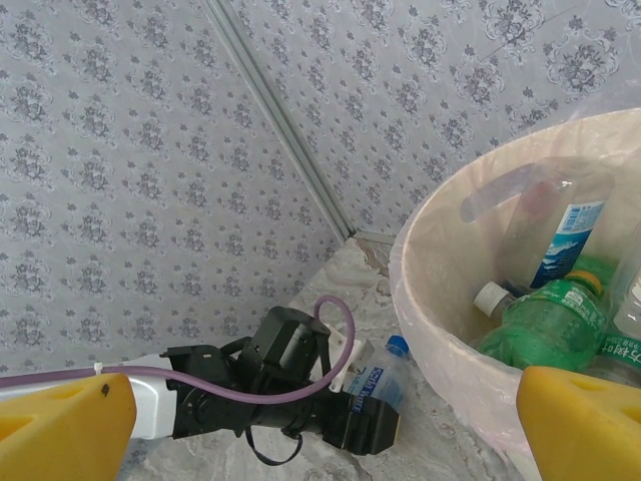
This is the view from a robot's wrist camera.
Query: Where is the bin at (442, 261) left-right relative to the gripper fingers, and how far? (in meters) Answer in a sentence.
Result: Seen from the wrist camera, the bin at (442, 261) is offset from the fingertips by 0.110 m to the right.
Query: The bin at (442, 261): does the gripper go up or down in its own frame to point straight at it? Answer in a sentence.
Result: In the gripper frame, the vertical direction toward the bin at (442, 261) is down.
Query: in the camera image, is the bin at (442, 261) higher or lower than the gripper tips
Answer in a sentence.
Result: In the camera image, the bin at (442, 261) appears higher than the gripper tips.
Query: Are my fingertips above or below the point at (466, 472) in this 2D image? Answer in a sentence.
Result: In the 2D image, the fingertips are above the point at (466, 472).
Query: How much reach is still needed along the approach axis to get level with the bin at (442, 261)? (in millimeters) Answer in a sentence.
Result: Ignoring sideways offset, the bin at (442, 261) is ahead of the fingertips along the approach axis by 247 mm.
